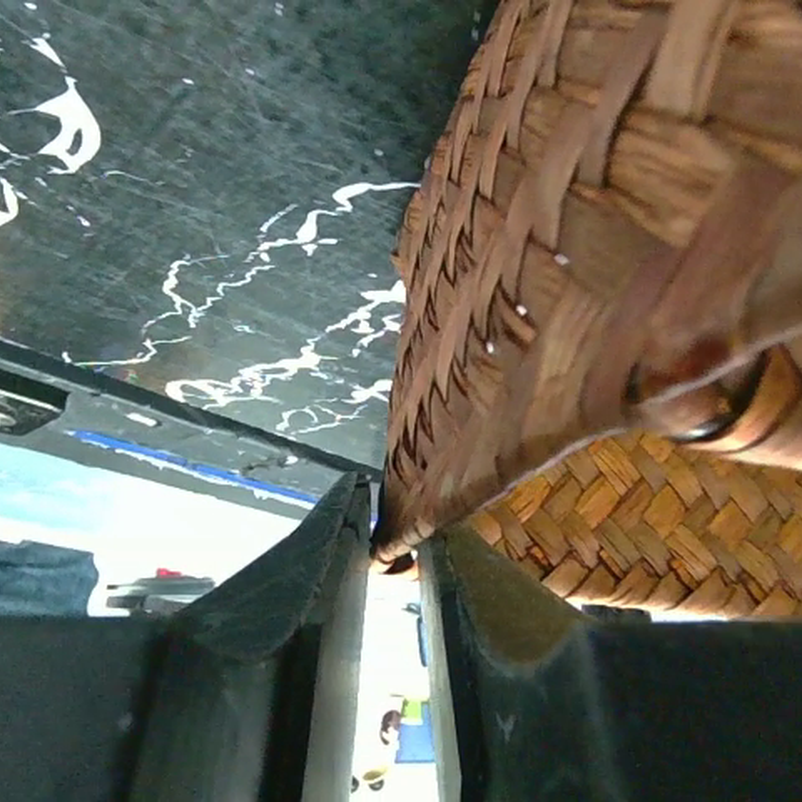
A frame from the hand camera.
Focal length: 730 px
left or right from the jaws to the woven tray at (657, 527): right
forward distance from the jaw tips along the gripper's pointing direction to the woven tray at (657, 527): 0.9 cm
